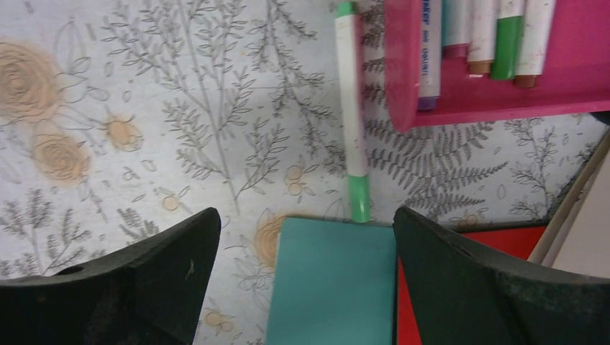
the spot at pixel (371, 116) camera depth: 18.3 cm
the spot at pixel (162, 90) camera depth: 16.8 cm
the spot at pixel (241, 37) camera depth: 16.4 cm
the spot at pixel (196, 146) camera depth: 17.9 cm
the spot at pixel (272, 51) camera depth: 16.7 cm
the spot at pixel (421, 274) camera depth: 11.3 cm
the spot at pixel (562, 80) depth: 16.9 cm
